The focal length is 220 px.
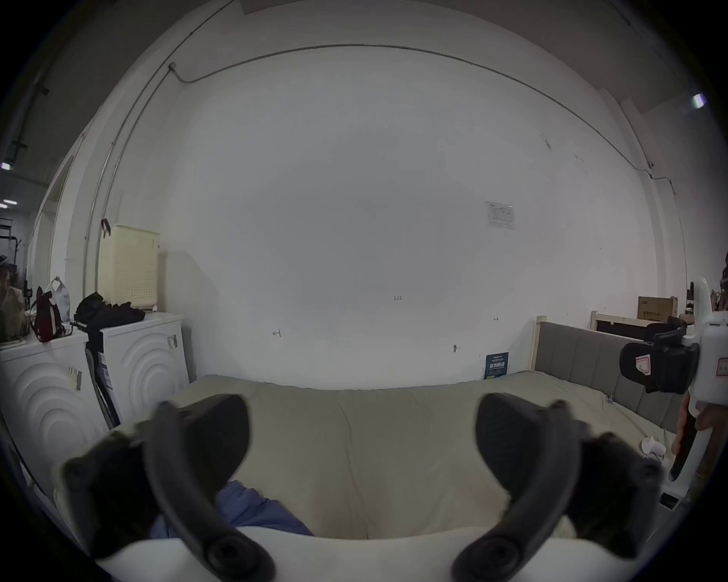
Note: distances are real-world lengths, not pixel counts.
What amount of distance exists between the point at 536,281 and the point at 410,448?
126.7 cm

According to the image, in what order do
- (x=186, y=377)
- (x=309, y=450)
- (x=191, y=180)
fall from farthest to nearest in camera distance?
(x=191, y=180) → (x=186, y=377) → (x=309, y=450)

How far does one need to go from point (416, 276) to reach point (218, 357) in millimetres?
1261

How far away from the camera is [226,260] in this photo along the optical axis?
109.0 cm

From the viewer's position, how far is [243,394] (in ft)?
2.776

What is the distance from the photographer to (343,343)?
3.627 ft

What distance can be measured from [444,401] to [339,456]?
0.558m

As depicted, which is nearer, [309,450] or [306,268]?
[309,450]

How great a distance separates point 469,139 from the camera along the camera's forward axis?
3.619 feet

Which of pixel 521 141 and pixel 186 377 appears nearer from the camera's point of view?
pixel 186 377

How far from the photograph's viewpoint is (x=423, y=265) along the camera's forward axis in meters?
1.112

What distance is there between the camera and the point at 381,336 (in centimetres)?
111.1

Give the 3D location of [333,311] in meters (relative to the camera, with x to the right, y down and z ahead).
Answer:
(-0.156, 0.108, 1.105)

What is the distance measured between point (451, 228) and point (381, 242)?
0.407m

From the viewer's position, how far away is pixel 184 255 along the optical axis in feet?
3.545

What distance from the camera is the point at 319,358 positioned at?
1102 mm

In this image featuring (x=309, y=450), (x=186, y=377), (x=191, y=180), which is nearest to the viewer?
(x=309, y=450)

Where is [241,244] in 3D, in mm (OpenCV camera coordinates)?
(-692, -263, 1090)

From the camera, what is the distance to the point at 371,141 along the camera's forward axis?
1097 millimetres

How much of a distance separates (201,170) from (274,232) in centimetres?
81.8

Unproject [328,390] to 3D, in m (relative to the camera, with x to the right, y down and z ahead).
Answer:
(-0.178, 0.503, 1.011)

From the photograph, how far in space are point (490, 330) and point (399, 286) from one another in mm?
619

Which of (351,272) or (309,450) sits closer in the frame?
(309,450)
